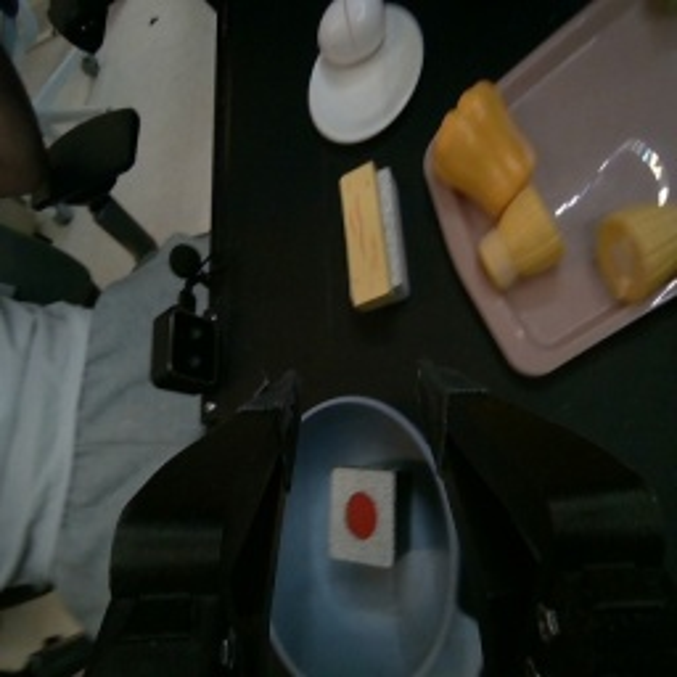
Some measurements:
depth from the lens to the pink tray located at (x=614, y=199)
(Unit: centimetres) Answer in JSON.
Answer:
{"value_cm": 25.1}
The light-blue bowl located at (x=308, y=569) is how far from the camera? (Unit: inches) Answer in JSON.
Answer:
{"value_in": 10.8}
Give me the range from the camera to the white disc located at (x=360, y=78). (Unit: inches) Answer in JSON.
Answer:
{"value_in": 13.9}
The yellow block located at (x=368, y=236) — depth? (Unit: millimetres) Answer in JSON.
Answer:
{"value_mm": 290}
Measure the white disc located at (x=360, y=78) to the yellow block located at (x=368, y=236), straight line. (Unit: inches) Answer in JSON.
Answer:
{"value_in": 5.1}
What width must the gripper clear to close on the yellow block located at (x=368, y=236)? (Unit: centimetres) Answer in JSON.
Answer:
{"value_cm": 3.9}
